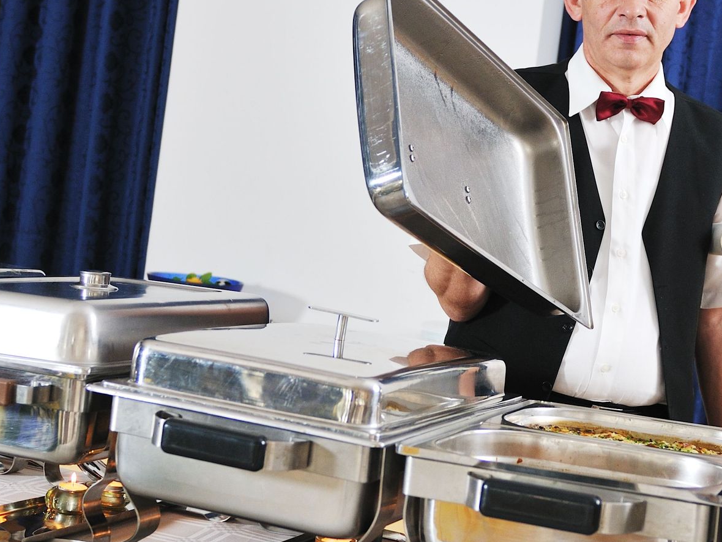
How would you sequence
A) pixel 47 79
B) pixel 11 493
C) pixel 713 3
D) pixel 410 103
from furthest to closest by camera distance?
1. pixel 47 79
2. pixel 713 3
3. pixel 11 493
4. pixel 410 103

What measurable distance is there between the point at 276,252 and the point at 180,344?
1.99 metres

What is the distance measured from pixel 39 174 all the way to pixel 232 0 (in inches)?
41.4

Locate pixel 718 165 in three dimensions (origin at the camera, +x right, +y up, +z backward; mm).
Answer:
(557, 164, -1847)

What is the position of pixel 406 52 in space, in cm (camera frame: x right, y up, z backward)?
(5, 25, -137)

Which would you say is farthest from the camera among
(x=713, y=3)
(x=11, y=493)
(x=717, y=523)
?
(x=713, y=3)

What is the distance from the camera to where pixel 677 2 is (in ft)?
5.89

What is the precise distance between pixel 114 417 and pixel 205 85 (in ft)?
7.16

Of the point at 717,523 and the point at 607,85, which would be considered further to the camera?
the point at 607,85

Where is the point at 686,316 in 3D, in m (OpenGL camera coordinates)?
(0.49, -0.07, -1.80)

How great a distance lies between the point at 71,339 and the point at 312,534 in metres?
0.36

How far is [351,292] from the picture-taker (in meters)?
3.17

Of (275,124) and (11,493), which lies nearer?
(11,493)

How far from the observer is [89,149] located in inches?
153

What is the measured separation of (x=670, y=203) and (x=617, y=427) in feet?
1.70

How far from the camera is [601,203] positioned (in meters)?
1.80

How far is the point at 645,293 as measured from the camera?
1791 millimetres

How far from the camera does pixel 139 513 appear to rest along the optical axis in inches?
52.8

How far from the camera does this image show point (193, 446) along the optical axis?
1.21 meters

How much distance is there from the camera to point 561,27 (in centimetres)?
313

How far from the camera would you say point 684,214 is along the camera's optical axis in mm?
1804

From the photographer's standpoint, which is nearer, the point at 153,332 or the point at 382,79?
the point at 382,79

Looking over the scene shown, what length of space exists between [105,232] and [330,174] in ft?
3.57
